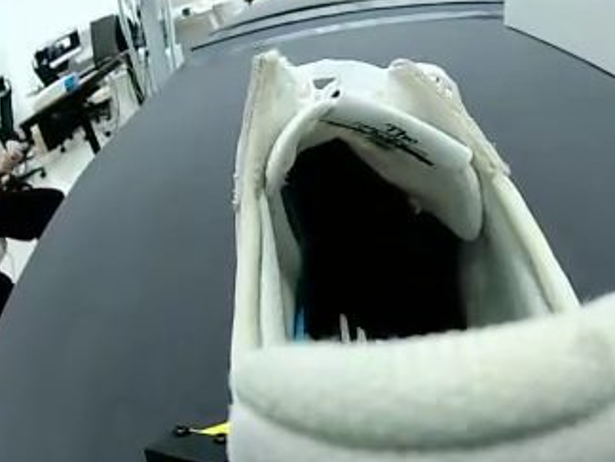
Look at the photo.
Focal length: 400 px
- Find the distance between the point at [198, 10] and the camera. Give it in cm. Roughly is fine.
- The depth is 379 cm.
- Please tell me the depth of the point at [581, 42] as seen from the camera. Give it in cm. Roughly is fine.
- 41 cm or so.
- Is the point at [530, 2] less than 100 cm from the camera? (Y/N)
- Y
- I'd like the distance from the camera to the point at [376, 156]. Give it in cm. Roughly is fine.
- It's roughly 10 cm from the lens.
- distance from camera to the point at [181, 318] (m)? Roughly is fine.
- It's about 0.21 m away.
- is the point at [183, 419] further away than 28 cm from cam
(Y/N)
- N
